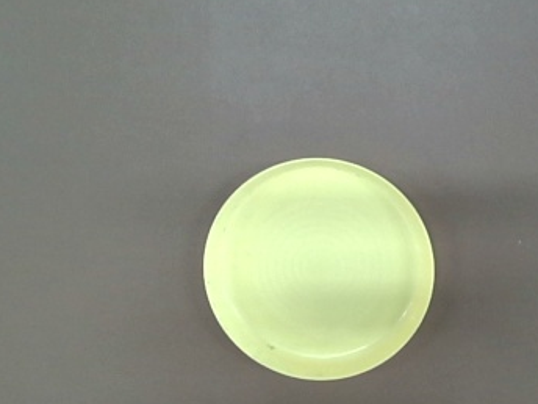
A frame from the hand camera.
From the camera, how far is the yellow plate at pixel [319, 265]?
About 502 mm
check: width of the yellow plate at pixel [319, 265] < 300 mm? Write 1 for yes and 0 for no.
1
